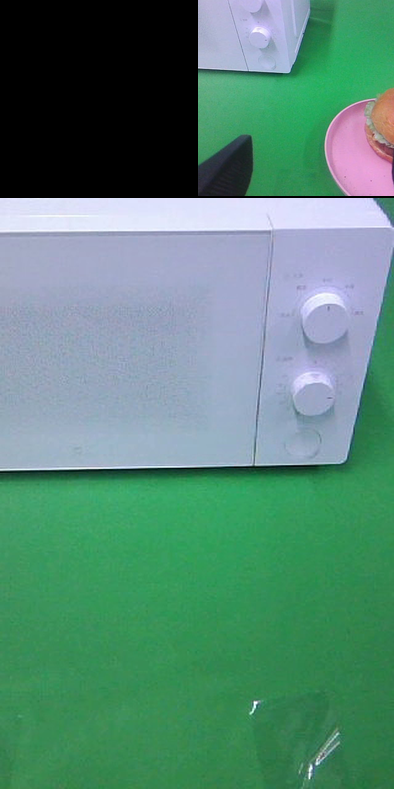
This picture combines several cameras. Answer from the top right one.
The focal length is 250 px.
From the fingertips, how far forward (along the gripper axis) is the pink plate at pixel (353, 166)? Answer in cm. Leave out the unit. 21.7
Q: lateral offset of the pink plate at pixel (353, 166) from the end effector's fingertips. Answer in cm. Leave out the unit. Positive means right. +4.7
